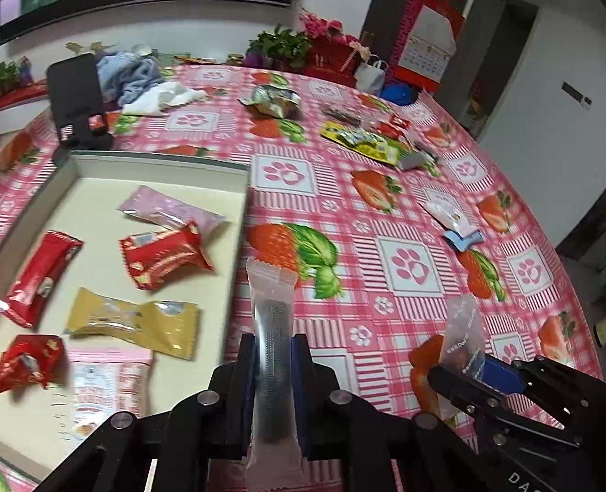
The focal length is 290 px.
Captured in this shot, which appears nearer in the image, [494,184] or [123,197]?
[123,197]

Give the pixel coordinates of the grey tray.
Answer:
(228, 280)

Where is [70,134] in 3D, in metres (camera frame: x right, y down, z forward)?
(-0.258, -0.138, 0.226)

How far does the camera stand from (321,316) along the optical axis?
0.219m

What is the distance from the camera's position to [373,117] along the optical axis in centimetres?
55.4

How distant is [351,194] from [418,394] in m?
0.232

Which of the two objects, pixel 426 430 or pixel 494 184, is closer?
pixel 426 430

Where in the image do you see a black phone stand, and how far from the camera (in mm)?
[78, 105], 218 mm

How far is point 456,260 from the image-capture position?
31.5cm

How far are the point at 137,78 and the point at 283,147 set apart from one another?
288 mm

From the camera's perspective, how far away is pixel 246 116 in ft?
1.336

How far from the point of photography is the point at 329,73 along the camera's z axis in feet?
4.456

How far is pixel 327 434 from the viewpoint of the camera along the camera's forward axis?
0.064m

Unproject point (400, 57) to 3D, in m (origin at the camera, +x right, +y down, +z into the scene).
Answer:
(0.641, -1.201, 1.434)

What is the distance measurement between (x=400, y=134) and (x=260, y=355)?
19.90 inches

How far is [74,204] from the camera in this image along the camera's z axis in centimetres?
21.8

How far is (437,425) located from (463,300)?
0.115 metres

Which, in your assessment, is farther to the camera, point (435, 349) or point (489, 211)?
point (489, 211)

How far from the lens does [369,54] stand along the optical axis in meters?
1.282
